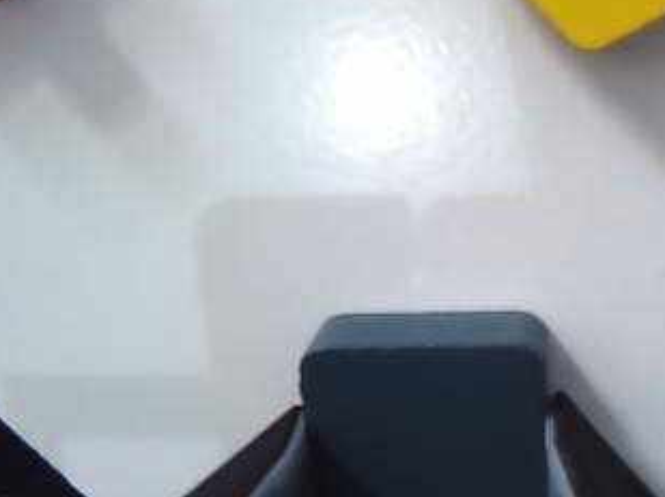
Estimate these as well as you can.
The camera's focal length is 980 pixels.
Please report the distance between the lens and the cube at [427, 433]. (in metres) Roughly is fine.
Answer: 0.13
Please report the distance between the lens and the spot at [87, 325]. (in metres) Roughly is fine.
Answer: 0.15
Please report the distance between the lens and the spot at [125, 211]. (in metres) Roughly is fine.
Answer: 0.14
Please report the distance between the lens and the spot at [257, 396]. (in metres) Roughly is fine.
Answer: 0.15
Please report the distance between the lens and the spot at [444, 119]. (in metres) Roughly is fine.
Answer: 0.13
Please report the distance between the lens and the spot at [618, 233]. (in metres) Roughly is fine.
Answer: 0.13
